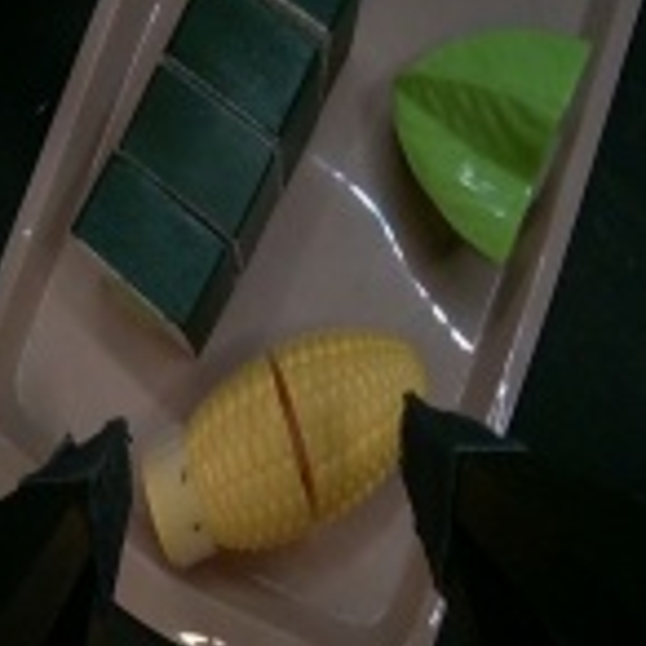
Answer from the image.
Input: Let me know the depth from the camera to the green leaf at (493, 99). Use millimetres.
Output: Roughly 192mm
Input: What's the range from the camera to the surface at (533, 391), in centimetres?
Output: Roughly 21.7cm
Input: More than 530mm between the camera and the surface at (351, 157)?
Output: No
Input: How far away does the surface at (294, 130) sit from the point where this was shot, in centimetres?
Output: Roughly 18.7cm
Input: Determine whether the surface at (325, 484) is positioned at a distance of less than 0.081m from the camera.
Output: No
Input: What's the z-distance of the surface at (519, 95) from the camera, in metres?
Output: Roughly 0.191m
